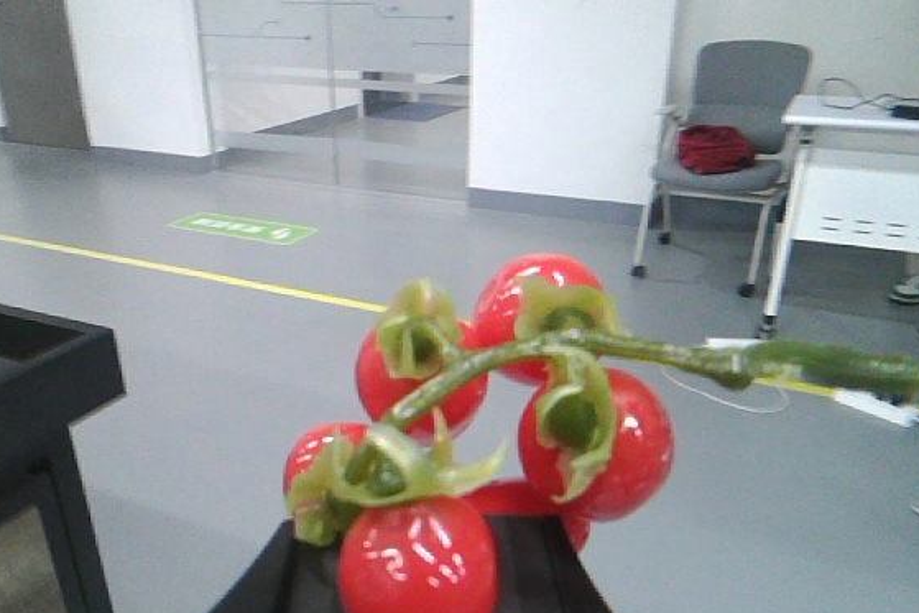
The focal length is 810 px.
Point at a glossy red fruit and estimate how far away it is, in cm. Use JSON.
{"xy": [418, 562], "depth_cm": 8.5}
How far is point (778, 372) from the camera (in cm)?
10.2
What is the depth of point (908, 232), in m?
2.624
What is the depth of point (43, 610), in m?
1.160
